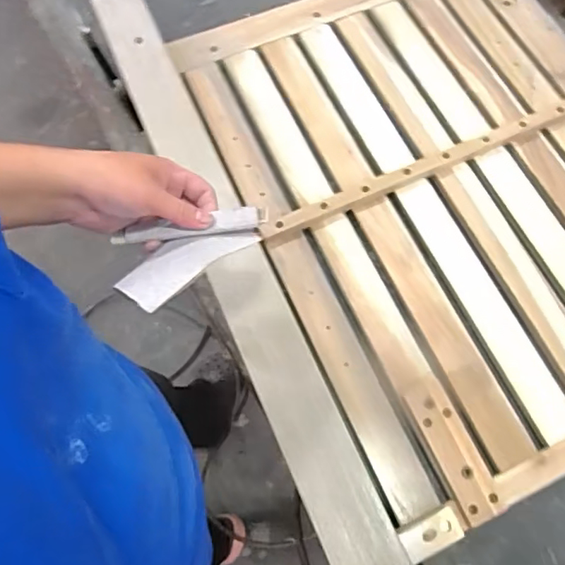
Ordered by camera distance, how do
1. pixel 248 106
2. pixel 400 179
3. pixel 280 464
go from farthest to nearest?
1. pixel 280 464
2. pixel 248 106
3. pixel 400 179

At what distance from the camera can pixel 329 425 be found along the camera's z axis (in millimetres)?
540

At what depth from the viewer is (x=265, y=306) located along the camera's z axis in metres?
0.598

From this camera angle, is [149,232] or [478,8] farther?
[478,8]

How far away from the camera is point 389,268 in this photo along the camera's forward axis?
2.174ft

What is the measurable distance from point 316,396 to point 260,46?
0.543 meters

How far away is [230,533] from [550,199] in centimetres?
88.0

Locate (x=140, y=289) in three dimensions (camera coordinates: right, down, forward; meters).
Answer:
(-0.106, 0.006, 0.434)

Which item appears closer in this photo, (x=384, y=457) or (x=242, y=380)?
(x=384, y=457)

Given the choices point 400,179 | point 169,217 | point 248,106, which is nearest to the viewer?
point 169,217

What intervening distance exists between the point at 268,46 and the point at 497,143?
0.369 m

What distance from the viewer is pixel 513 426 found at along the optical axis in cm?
56.7

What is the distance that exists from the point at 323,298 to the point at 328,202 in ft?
0.415

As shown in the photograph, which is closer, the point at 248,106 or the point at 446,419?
the point at 446,419

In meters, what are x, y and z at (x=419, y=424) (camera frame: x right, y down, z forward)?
(0.149, 0.153, 0.566)

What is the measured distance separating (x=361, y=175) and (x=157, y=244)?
1.060 feet

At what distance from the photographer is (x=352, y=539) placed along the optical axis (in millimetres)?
497

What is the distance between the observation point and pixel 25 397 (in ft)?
0.798

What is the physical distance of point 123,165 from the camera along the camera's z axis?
44.8 cm

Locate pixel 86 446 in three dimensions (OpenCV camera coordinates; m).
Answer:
(-0.097, 0.083, 0.288)

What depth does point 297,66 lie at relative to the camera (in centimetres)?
81.2

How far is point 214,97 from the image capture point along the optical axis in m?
0.796

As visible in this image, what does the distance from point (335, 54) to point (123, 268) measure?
0.814 meters
